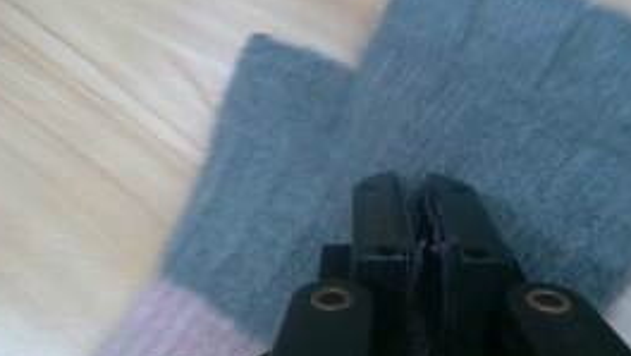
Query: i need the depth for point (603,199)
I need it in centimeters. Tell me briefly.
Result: From the viewpoint of this photo, point (603,199) is 10.3 cm away.
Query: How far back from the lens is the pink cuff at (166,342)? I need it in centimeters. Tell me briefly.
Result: The z-distance from the camera to the pink cuff at (166,342) is 12.5 cm.
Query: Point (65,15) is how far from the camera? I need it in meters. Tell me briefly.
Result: Point (65,15) appears at a camera distance of 0.166 m.
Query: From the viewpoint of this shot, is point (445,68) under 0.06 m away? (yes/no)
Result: No.
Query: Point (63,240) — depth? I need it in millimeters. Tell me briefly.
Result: The distance between the lens and point (63,240) is 142 mm.
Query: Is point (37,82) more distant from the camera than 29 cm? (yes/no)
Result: No.
